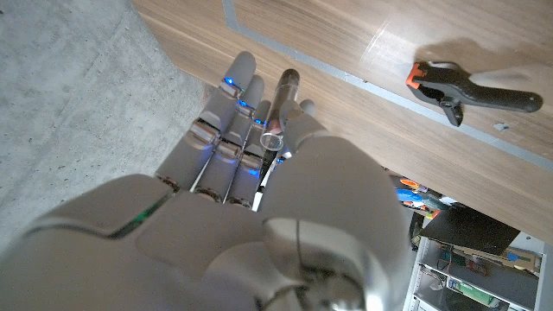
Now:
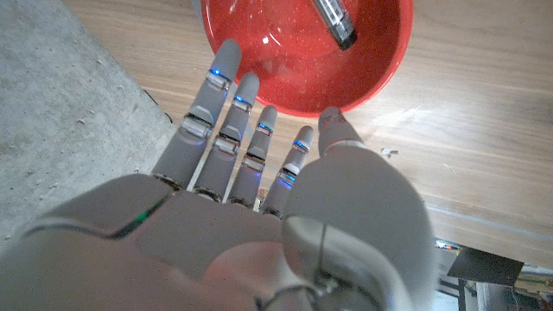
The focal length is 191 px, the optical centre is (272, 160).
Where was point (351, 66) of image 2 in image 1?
out of view
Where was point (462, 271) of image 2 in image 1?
[438, 234]
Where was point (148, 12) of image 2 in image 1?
out of view
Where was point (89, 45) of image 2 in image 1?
out of view
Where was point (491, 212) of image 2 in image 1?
out of view
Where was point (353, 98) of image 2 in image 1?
out of view
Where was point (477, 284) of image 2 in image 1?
[420, 241]
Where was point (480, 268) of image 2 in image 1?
[463, 232]
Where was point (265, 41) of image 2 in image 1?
out of view
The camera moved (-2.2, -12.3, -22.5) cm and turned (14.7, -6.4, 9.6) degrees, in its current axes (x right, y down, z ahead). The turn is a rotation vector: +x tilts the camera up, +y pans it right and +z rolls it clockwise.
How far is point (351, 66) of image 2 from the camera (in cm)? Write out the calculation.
Match in image 1: out of view, so can't triangulate
Depth by eye ≈ 19.6 cm
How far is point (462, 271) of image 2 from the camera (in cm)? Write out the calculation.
Match in image 1: (438, 234)
Lens distortion: small, but non-square pixels can throw off triangulation
Depth by eye ≈ 85.7 cm
